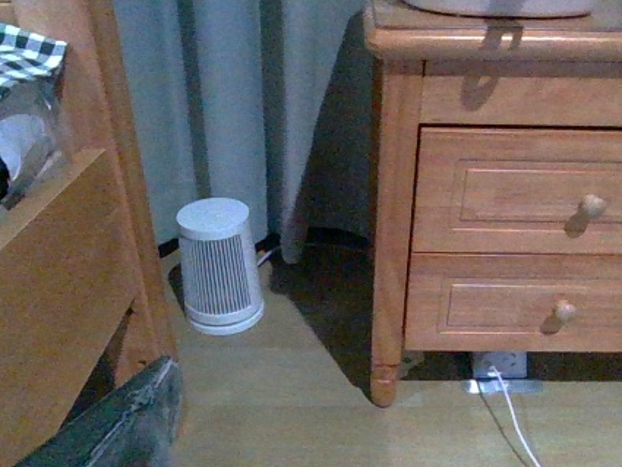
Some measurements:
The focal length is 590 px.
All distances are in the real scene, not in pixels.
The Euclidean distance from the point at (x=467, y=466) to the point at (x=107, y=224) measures 513 millimeters.
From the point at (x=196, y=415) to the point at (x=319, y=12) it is 623 millimeters.
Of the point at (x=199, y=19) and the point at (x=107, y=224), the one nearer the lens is the point at (x=107, y=224).
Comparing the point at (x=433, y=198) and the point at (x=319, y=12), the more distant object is the point at (x=319, y=12).
